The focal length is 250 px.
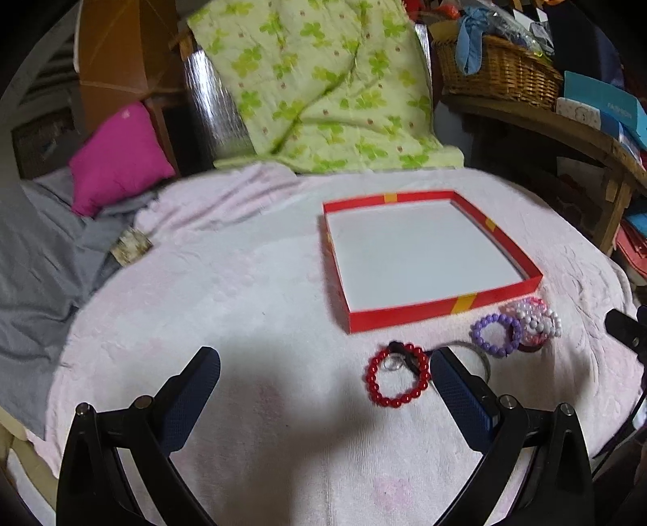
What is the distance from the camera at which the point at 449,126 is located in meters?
0.860

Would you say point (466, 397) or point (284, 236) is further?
point (284, 236)

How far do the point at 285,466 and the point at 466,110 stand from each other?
1.108 meters

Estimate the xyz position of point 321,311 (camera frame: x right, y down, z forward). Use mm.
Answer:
(-2, 39, 284)

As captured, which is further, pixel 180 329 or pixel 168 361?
pixel 180 329

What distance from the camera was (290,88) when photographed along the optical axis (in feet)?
2.263

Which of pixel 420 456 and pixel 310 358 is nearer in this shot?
pixel 420 456

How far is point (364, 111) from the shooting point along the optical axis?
730 mm

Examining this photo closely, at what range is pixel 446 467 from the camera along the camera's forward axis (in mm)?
137

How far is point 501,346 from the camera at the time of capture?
0.200m

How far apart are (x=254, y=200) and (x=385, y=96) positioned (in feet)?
2.171

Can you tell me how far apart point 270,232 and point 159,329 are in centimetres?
25.6

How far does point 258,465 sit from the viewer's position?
6.26 inches

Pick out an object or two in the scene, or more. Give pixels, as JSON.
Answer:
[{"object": "red bead bracelet", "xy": [398, 380]}]

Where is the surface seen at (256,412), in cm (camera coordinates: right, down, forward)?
(-6.1, 12.3, 19.8)

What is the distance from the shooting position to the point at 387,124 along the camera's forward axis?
0.724m

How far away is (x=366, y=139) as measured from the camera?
741 mm

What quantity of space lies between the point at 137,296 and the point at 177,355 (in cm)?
20.3
